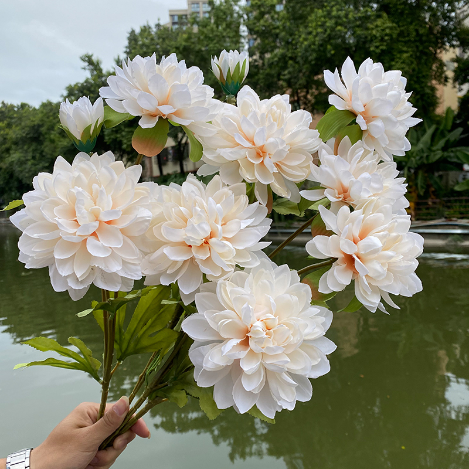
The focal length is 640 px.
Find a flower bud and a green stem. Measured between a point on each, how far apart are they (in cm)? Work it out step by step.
Flower bud: at (82, 121), depth ≈ 52.4 cm
Green stem: at (107, 354), depth ≈ 55.5 cm
Gap across the image ≈ 19.8 cm
Depth gap = 55.5 − 52.4 = 3.1 cm
Total distance = √(gap across the image² + depth gap²) = √(19.8² + 3.1²) = 20.0 cm
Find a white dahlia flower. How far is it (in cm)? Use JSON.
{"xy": [258, 339], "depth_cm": 42.8}
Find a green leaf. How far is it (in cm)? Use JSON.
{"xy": [67, 352], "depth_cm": 58.2}
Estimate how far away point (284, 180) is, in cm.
50.8
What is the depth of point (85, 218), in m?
0.433
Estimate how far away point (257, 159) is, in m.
0.482
